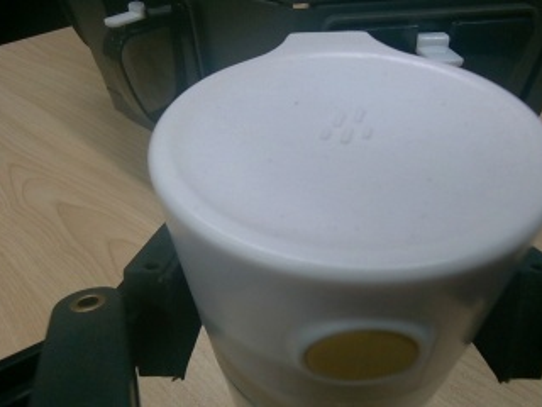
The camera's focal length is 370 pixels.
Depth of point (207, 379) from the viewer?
Point (207, 379) sits about 16.3 centimeters away.
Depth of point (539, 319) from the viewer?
Point (539, 319) sits about 6.7 centimeters away.
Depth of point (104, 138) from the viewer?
Point (104, 138) sits about 31.2 centimeters away.
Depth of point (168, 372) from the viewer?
Point (168, 372) sits about 7.7 centimeters away.
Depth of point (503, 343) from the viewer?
Point (503, 343) sits about 7.0 centimeters away.
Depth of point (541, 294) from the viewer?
Point (541, 294) sits about 6.5 centimeters away.
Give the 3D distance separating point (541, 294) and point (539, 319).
0.5 centimeters
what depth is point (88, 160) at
Looks like 29.1 centimeters.
